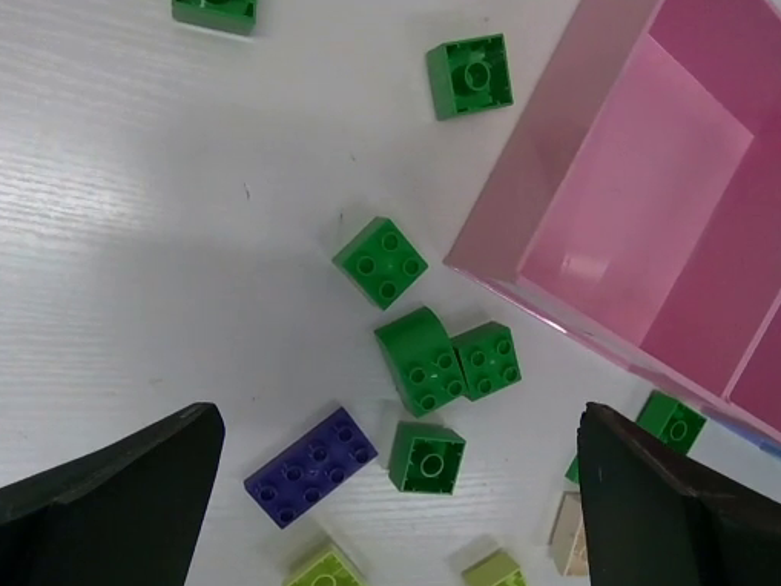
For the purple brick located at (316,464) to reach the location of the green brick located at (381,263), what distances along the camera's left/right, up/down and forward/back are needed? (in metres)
right 0.033; up 0.098; back 0.024
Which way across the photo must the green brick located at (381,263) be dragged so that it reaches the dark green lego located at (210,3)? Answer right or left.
left
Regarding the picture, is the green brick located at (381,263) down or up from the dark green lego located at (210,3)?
down
